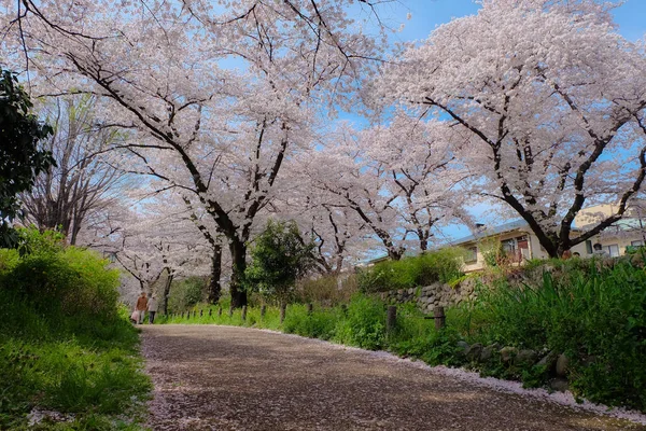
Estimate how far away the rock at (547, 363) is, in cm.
417.6
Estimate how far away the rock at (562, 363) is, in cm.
405.3
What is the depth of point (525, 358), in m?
4.441
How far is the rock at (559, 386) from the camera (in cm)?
399.6
